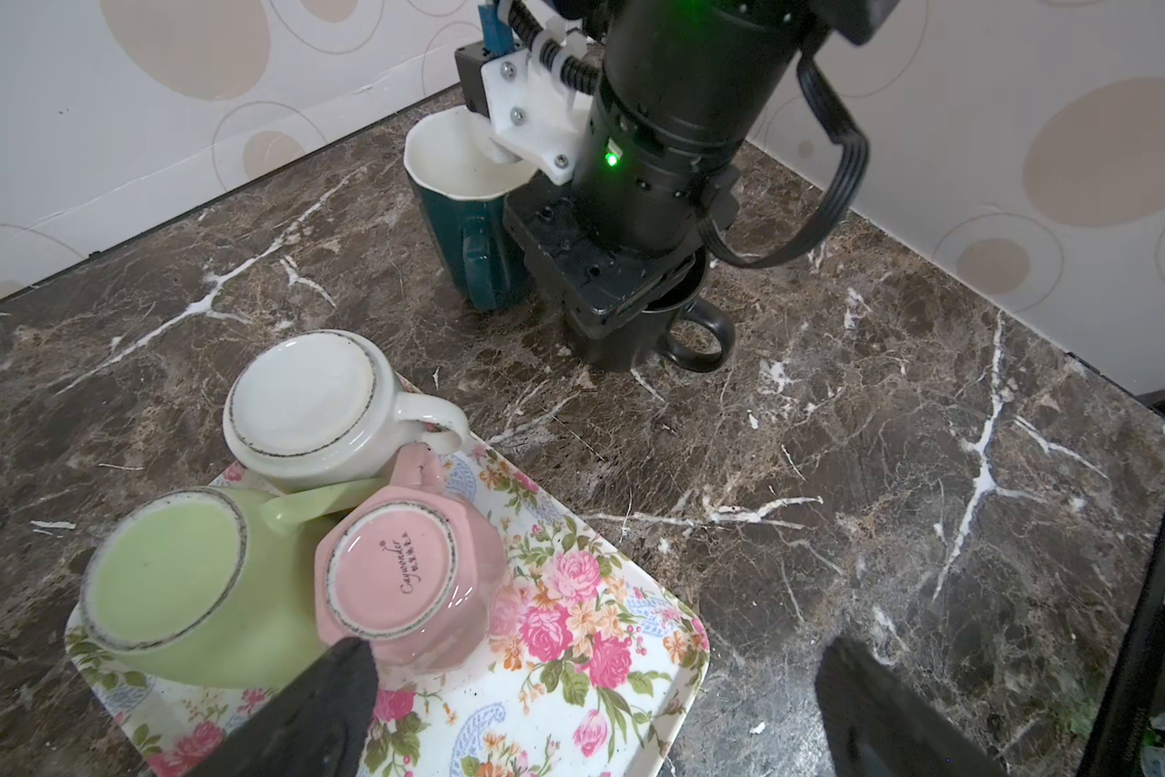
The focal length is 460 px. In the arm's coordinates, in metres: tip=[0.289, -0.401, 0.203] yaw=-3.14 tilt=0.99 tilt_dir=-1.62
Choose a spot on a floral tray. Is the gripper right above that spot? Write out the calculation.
Floral tray: pixel (585, 703)
Spot straight below the gripper: (574, 675)
Gap right in the picture: about 0.006 m
Gap up in the picture: about -0.013 m
Picture right, in the arm's axes = (cos(yaw), sin(yaw)) = (cos(-3.14), sin(-3.14)) = (-1.000, -0.002)
Picture up, in the arm's axes = (-sin(yaw), cos(yaw)) = (0.002, -1.000)
Move = gap right * picture right + gap up * picture up = 0.006 * (-1.000, -0.002) + (-0.013) * (0.002, -1.000) = (-0.006, 0.013) m
Target = tip + move = (0.289, -0.401) + (-0.006, 0.013) = (0.283, -0.388) m
Length of the move = sqrt((-0.006)^2 + 0.013^2) = 0.014 m
Lined up (within 0.02 m)? 0.014 < 0.02, so yes
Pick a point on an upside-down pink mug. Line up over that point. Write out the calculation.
Upside-down pink mug: pixel (402, 577)
Spot straight below the gripper: (574, 675)
Gap right in the picture: about -0.068 m
Gap up in the picture: about 0.029 m
Picture right, in the arm's axes = (cos(yaw), sin(yaw)) = (cos(-3.14), sin(-3.14)) = (-1.000, -0.002)
Picture up, in the arm's axes = (-sin(yaw), cos(yaw)) = (0.002, -1.000)
Move = gap right * picture right + gap up * picture up = -0.068 * (-1.000, -0.002) + 0.029 * (0.002, -1.000) = (0.068, -0.029) m
Target = tip + move = (0.289, -0.401) + (0.068, -0.029) = (0.357, -0.430) m
Length of the move = sqrt(0.068^2 + (-0.029)^2) = 0.074 m
Lined up before moving (within 0.02 m)? 0.074 >= 0.02, so no
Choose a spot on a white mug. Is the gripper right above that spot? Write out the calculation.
White mug: pixel (303, 406)
Spot straight below the gripper: (574, 675)
Gap right in the picture: about -0.140 m
Gap up in the picture: about 0.109 m
Picture right, in the arm's axes = (cos(yaw), sin(yaw)) = (cos(-3.14), sin(-3.14)) = (-1.000, -0.002)
Picture up, in the arm's axes = (-sin(yaw), cos(yaw)) = (0.002, -1.000)
Move = gap right * picture right + gap up * picture up = -0.140 * (-1.000, -0.002) + 0.109 * (0.002, -1.000) = (0.140, -0.109) m
Target = tip + move = (0.289, -0.401) + (0.140, -0.109) = (0.429, -0.510) m
Length of the move = sqrt(0.140^2 + (-0.109)^2) = 0.177 m
Lined up (within 0.02 m)? 0.177 >= 0.02, so no
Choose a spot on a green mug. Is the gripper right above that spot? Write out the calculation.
Green mug: pixel (172, 577)
Spot straight below the gripper: (574, 675)
Gap right in the picture: about -0.155 m
Gap up in the picture: about 0.029 m
Picture right, in the arm's axes = (cos(yaw), sin(yaw)) = (cos(-3.14), sin(-3.14)) = (-1.000, -0.002)
Picture up, in the arm's axes = (-sin(yaw), cos(yaw)) = (0.002, -1.000)
Move = gap right * picture right + gap up * picture up = -0.155 * (-1.000, -0.002) + 0.029 * (0.002, -1.000) = (0.155, -0.029) m
Target = tip + move = (0.289, -0.401) + (0.155, -0.029) = (0.444, -0.430) m
Length of the move = sqrt(0.155^2 + (-0.029)^2) = 0.158 m
Lined up (within 0.02 m)? 0.158 >= 0.02, so no
